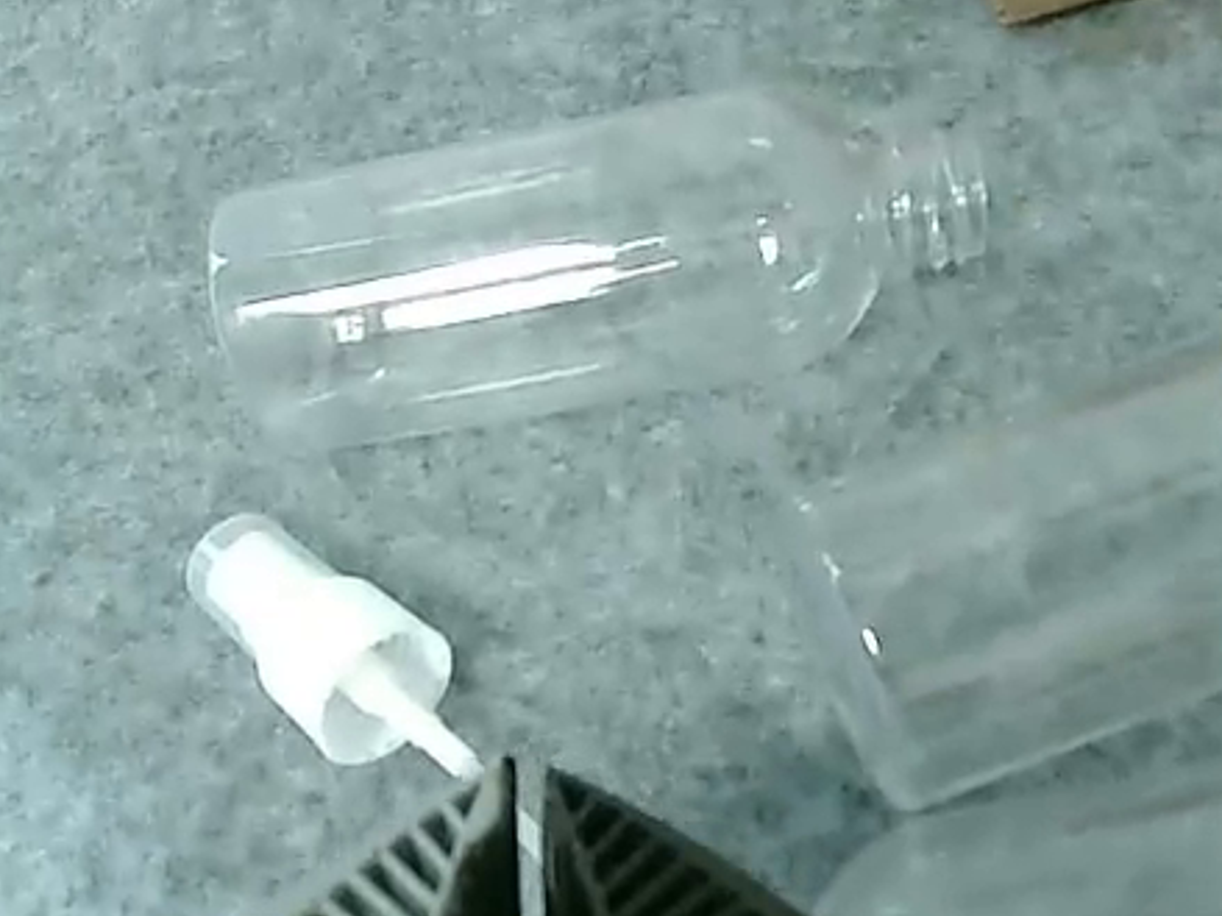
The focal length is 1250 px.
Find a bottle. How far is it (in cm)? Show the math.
Position in the image: (686, 243)
Opposite edges: (218, 321), (985, 195)
Apparent size = √((985 − 218)² + (321 − 195)²) = 777 px
Physical size ≈ 13.0 cm
Depth = focal length × physical size ÷ apparent size = 1250 × 13.0 ÷ 777 = 20.9 cm
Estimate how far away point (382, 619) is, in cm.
17.3
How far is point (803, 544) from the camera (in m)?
0.175
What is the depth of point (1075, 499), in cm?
16.8
